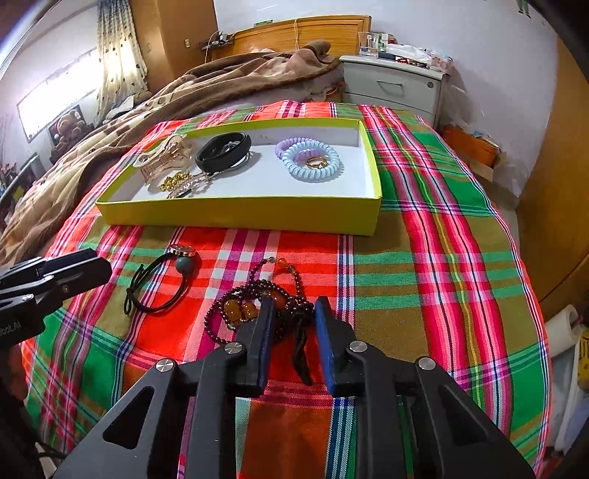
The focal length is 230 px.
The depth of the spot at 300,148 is 21.1 cm.
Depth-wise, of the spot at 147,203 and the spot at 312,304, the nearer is the spot at 312,304.
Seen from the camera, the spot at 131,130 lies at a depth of 44.0 cm.
